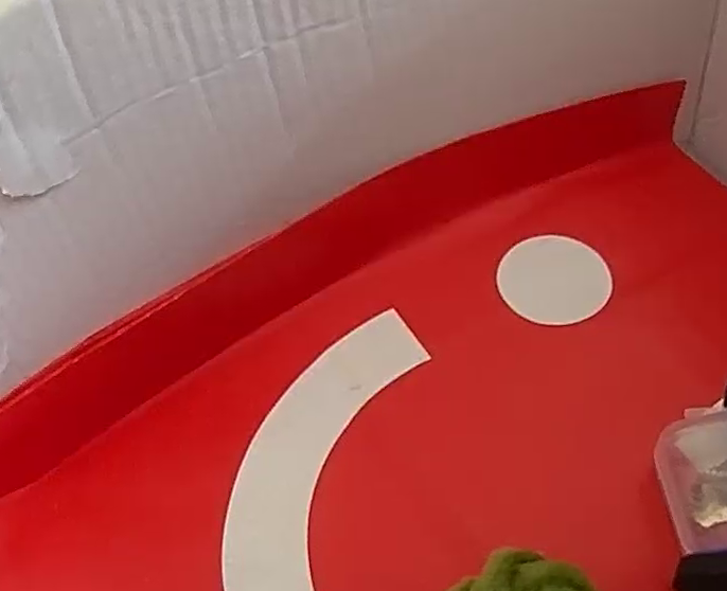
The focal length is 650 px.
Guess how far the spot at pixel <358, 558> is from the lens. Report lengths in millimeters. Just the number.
129

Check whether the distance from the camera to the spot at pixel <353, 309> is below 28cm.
yes

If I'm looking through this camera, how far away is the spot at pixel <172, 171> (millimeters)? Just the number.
143

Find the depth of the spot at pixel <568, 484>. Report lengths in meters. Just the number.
0.133

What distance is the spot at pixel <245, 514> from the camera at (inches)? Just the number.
5.5

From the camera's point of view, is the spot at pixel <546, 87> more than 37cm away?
no

